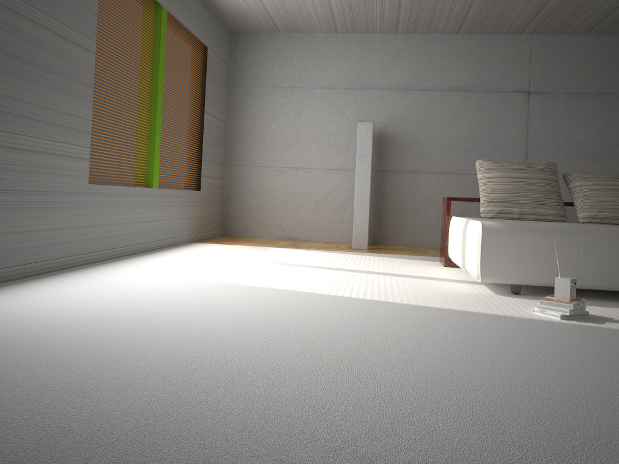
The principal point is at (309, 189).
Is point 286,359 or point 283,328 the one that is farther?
point 283,328

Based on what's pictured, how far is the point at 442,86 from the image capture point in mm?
7840

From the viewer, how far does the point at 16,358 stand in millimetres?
1940

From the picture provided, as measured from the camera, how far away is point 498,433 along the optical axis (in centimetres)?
149

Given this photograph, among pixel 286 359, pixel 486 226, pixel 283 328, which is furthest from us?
pixel 486 226

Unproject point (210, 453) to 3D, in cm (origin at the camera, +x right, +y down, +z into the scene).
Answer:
(-24, 64, 130)

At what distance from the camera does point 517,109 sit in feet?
25.3

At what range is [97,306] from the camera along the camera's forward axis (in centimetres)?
286

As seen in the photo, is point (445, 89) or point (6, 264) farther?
point (445, 89)

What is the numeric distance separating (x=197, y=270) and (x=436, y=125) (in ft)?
15.5

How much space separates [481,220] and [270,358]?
2657mm

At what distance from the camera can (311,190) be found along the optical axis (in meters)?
8.05

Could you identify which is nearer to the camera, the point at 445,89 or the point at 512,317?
the point at 512,317

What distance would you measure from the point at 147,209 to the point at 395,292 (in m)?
2.93

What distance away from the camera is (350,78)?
8009 millimetres

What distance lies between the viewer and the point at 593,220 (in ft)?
16.0

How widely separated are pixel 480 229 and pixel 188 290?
6.88 feet

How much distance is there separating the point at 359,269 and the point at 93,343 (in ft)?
10.1

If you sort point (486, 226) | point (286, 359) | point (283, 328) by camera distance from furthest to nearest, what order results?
1. point (486, 226)
2. point (283, 328)
3. point (286, 359)

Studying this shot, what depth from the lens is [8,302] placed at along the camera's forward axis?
9.34 ft

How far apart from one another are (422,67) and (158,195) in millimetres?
4333

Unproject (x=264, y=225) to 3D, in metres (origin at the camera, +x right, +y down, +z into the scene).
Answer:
(-0.68, 0.55, 8.12)

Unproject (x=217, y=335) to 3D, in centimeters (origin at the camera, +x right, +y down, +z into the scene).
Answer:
(-41, 65, 239)
